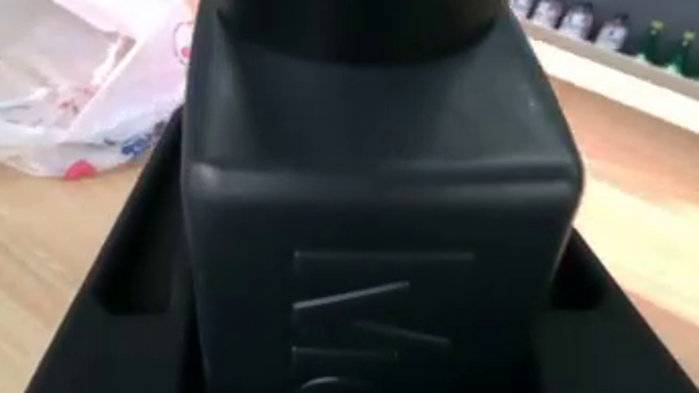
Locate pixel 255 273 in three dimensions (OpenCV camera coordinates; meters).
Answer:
(-0.009, 0.008, 0.066)

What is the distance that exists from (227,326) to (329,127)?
24mm

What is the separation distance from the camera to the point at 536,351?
82 mm

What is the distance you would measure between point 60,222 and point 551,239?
1.360 feet

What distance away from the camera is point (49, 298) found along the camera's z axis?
0.366 meters

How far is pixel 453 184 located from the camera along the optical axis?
0.062 metres

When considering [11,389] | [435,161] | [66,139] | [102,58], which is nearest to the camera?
[435,161]

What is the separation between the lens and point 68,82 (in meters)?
0.583

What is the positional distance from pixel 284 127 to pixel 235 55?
0.041 ft

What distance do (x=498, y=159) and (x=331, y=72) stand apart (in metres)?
0.019

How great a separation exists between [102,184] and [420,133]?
44.9 cm

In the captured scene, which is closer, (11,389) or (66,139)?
(11,389)

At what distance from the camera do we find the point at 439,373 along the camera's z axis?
79mm

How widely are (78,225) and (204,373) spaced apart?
388 mm

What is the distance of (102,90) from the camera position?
0.476m

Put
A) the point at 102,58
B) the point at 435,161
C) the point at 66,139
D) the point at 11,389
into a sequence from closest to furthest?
1. the point at 435,161
2. the point at 11,389
3. the point at 66,139
4. the point at 102,58

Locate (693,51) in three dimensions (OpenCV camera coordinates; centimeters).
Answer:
(95.9, -40.9, 193.8)

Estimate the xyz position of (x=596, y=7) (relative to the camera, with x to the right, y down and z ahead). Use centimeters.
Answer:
(72.7, -56.4, 201.2)

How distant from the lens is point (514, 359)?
0.078 meters

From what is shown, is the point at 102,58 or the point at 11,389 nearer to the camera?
the point at 11,389

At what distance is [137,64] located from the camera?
19.81 inches

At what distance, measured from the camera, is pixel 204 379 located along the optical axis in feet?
0.259
